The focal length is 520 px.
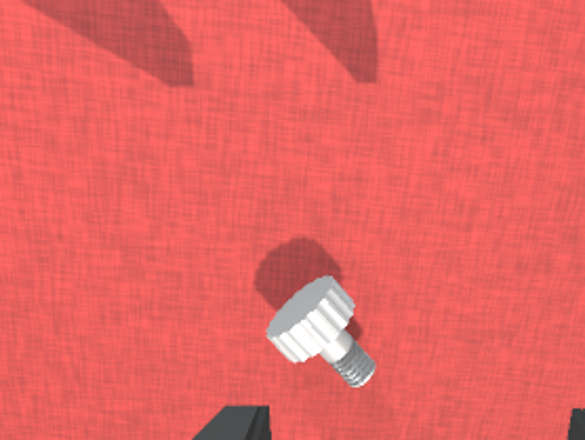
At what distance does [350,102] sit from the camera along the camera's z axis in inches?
8.69

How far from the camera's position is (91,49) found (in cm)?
22.8

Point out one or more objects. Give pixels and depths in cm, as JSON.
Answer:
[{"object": "bolt", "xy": [316, 327], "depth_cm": 21.4}]

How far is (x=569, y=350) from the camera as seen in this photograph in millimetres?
243

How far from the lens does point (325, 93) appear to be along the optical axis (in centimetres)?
22.1

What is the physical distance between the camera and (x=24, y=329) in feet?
0.89

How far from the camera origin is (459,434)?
0.870ft

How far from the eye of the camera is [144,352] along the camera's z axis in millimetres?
269

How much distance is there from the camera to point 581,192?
0.22m
